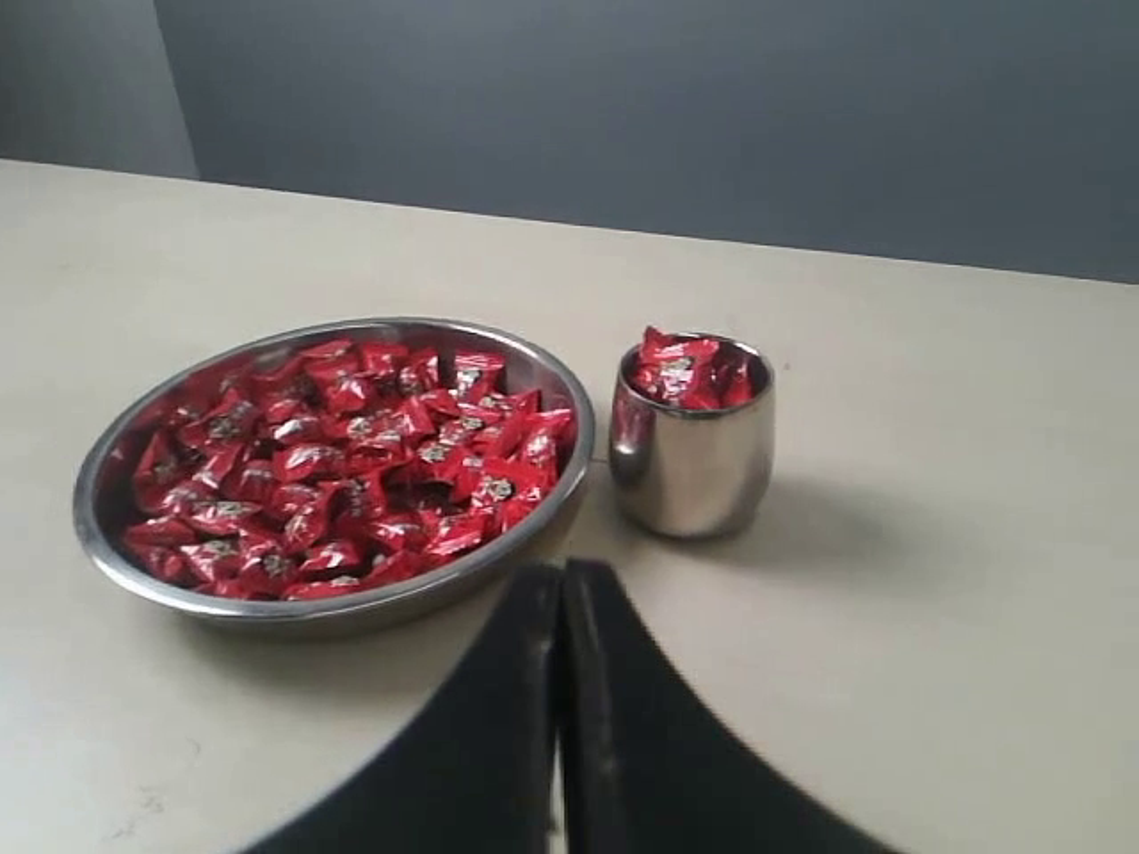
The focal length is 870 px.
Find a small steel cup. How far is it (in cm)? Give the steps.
Position in the image: (689, 470)
Endpoints: (609, 433), (773, 436)
Span in pixels = sqrt((773 - 609)**2 + (436 - 433)**2) = 164 px
True span ~ 7.0 cm
Depth = focal length * true span / span in pixels = 870 * 7.0 / 164 = 37.1 cm
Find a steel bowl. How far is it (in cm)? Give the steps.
Position in the image: (100, 507)
Endpoints: (74, 525), (593, 431)
Span in pixels = sqrt((593 - 74)**2 + (525 - 431)**2) = 527 px
True span ~ 22.0 cm
Depth = focal length * true span / span in pixels = 870 * 22.0 / 527 = 36.3 cm
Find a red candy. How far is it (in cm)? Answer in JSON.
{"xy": [326, 472], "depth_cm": 42.4}
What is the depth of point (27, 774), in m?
0.31
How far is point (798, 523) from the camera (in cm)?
40.6
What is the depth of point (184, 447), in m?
0.43
